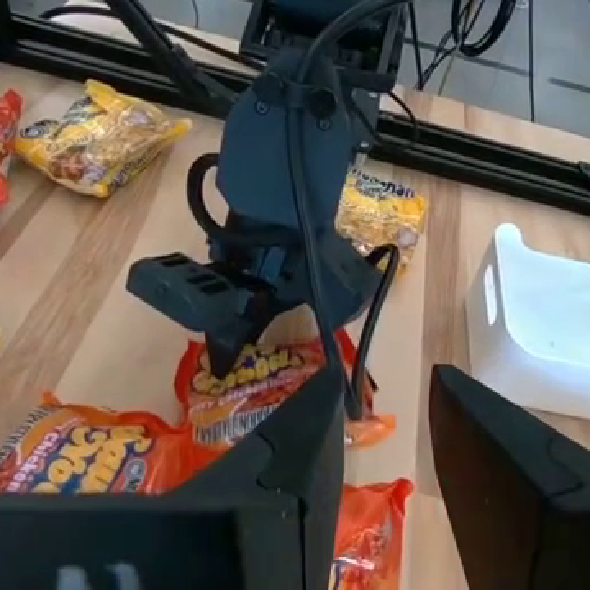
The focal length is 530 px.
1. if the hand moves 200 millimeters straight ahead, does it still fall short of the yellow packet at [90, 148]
Yes
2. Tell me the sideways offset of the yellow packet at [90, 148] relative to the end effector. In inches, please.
Estimate: 9.1 inches to the left.
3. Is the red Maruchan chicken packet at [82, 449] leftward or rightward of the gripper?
The answer is left.
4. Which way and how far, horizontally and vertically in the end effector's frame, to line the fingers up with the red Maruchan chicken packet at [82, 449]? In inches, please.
The gripper should go 6.2 inches to the left and 5.1 inches down.
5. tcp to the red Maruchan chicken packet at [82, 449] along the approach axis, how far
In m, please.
Around 0.151 meters forward.
